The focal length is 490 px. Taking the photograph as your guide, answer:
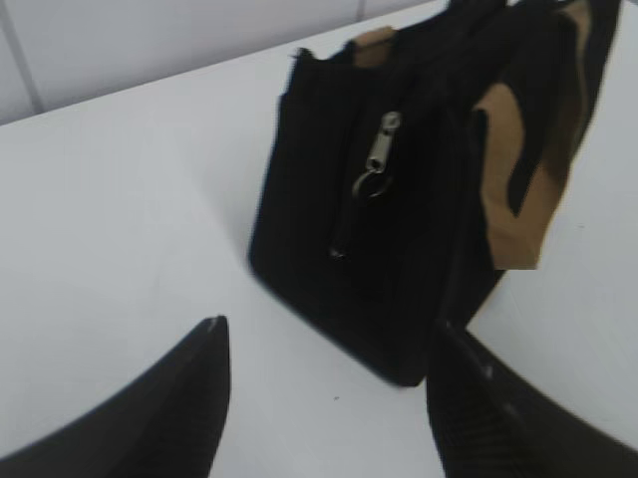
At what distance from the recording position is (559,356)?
31.2cm

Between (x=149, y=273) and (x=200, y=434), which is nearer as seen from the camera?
(x=200, y=434)

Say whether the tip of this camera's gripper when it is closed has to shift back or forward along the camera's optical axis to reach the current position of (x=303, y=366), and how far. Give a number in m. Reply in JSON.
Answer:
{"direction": "forward", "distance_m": 0.173}

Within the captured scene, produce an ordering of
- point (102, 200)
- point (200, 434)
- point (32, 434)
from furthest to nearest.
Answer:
point (102, 200), point (32, 434), point (200, 434)

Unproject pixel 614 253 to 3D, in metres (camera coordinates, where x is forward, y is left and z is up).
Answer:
(0.363, -0.215, -0.021)

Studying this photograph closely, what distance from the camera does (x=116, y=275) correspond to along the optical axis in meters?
0.324

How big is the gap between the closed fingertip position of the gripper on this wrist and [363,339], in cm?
17.4

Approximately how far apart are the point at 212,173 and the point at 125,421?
1.061 feet

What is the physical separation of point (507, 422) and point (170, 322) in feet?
0.864

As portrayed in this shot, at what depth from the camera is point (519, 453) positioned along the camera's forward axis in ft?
0.226

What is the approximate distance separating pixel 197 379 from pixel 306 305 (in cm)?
21.2

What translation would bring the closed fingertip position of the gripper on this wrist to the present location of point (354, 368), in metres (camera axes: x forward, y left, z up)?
(0.174, -0.017, -0.054)

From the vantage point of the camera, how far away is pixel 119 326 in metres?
0.302

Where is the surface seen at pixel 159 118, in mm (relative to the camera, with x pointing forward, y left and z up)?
(419, 138, 92)

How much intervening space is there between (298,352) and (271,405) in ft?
0.116

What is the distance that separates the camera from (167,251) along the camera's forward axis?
0.338 meters

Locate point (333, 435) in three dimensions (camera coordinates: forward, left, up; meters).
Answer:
(0.270, -0.006, -0.116)

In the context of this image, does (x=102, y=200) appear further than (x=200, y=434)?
Yes

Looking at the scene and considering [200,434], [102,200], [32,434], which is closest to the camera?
[200,434]

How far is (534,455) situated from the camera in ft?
0.217

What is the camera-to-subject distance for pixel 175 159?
0.391 meters

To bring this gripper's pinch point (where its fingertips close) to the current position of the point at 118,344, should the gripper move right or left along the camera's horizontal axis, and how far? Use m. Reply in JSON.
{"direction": "left", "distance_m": 0.124}

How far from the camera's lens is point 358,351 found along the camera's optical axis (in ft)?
0.973

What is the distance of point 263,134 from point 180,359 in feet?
1.110

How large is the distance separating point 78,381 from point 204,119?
0.233m

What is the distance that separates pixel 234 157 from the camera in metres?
0.397

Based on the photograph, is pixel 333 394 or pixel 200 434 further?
pixel 333 394
